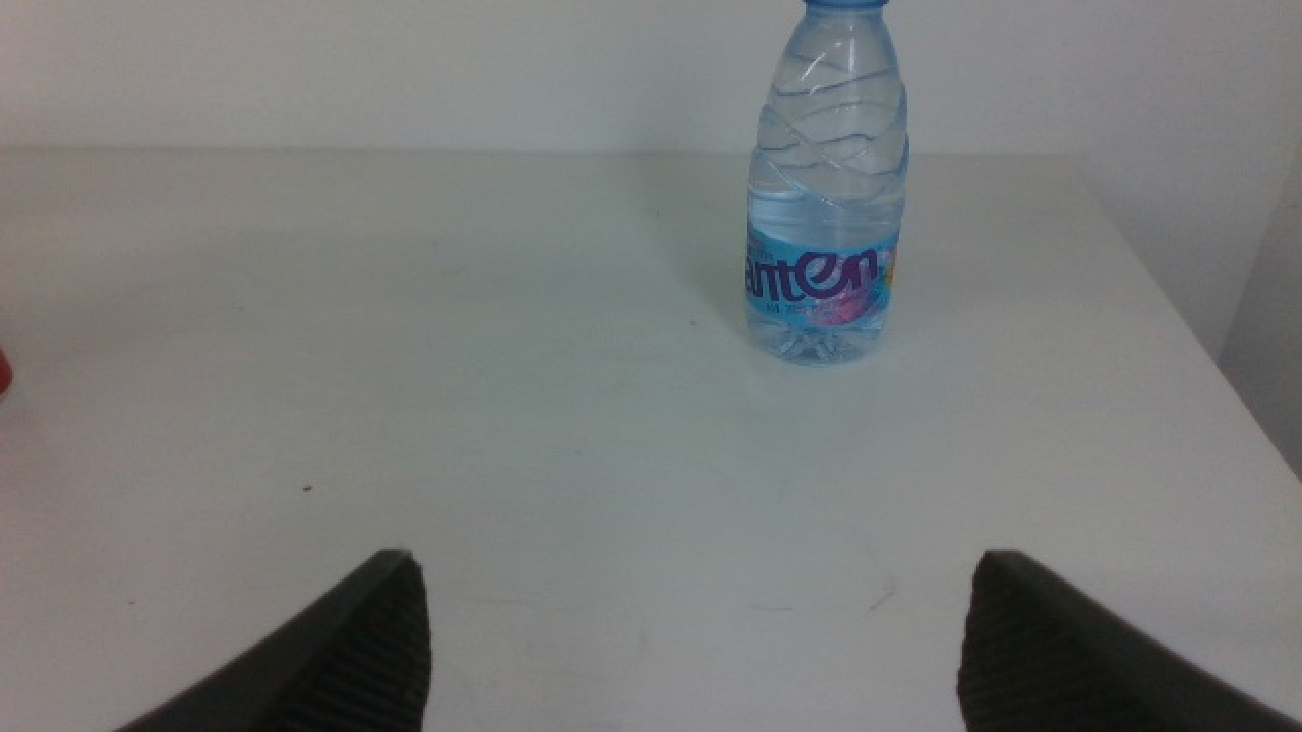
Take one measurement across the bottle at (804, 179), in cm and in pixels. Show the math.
Actual size ≈ 6.2 cm
Endpoints: (749, 176), (903, 185)
Size in pixels = √((903 - 749)² + (185 - 176)²) = 154 px
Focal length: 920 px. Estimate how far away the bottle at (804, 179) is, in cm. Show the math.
Distance from the camera = focal length × actual size / size in pixels = 920 × 6.2 / 154 = 37.0 cm
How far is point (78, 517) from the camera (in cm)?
34.0
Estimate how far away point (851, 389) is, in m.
0.395
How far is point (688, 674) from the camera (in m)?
0.277
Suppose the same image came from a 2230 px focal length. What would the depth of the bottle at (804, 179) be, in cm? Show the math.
Distance from the camera = focal length × actual size / size in pixels = 2230 × 6.2 / 154 = 89.8 cm
